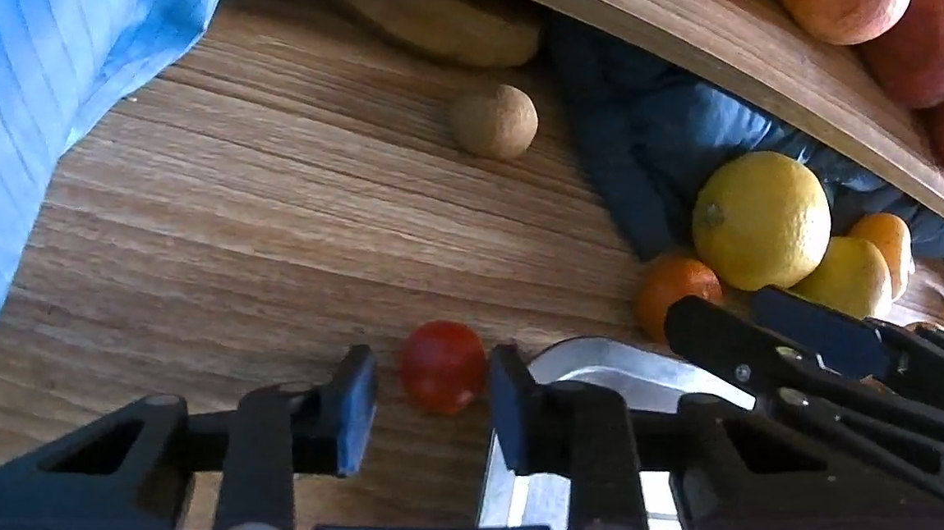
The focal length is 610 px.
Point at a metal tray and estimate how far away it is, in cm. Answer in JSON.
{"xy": [623, 368], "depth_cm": 18.2}
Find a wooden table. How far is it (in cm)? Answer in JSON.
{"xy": [278, 221], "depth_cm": 17.7}
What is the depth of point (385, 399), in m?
0.17
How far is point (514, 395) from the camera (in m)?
0.11
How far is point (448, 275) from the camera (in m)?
0.19
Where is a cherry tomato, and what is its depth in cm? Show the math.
Location: (443, 366)
Opposite edges: (442, 320), (442, 415)
Size in pixels = 415 − 320 = 95 px
Physical size ≈ 2.7 cm
Depth = focal length × physical size / size in pixels = 610 × 2.7 / 95 = 17.3 cm
